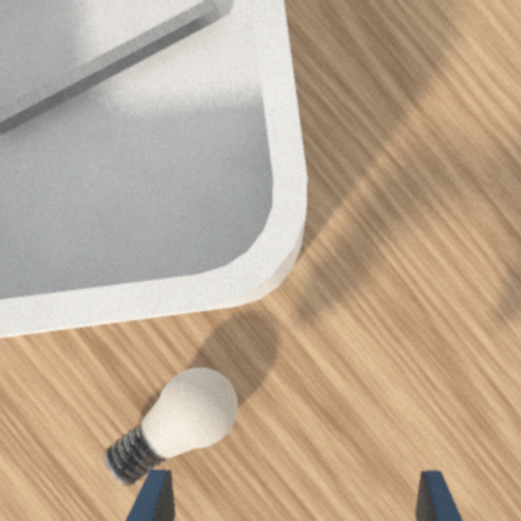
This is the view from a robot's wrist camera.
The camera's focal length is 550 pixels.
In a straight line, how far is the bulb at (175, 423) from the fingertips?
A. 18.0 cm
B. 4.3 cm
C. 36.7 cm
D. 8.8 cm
B
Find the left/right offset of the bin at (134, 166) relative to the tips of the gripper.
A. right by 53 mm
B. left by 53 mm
B
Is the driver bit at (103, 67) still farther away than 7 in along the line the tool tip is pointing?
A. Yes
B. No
B
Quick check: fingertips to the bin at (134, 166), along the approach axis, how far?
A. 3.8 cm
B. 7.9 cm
B
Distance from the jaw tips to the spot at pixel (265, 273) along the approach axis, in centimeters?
0.6 cm.
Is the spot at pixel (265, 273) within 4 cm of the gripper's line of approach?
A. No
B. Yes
A
